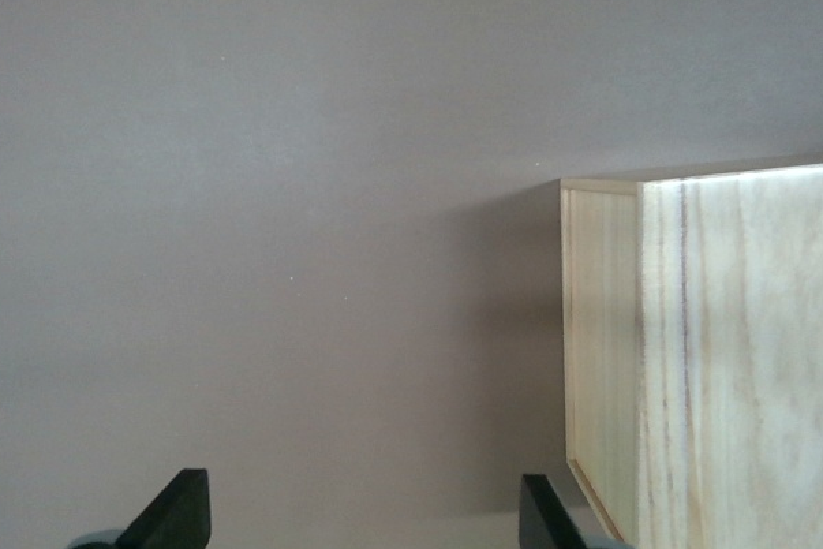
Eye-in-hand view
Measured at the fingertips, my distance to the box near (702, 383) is 344 mm.
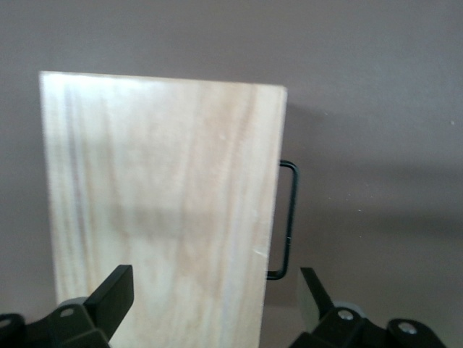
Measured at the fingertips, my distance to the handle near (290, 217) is 383 mm.
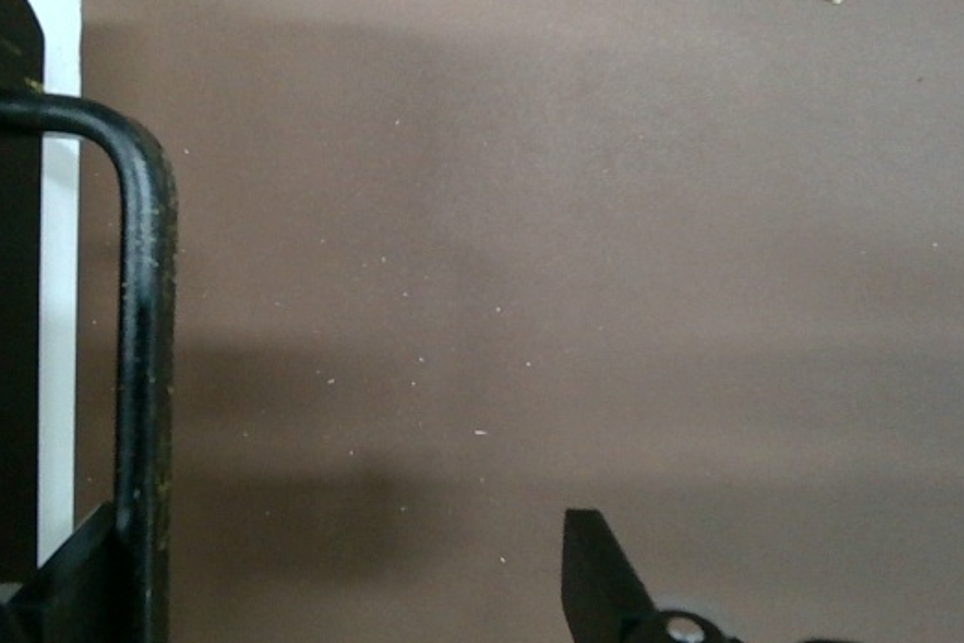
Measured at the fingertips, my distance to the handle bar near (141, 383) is 67 mm.
